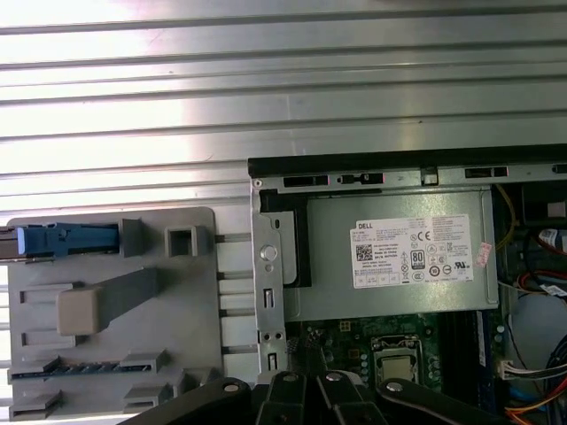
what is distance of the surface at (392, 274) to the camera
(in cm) 22.1 cm
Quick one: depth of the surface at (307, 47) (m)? 0.385 m
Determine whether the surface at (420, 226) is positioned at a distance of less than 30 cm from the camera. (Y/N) Y
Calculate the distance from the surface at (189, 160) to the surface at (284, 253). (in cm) 21.7 cm
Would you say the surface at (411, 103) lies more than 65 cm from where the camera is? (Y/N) N
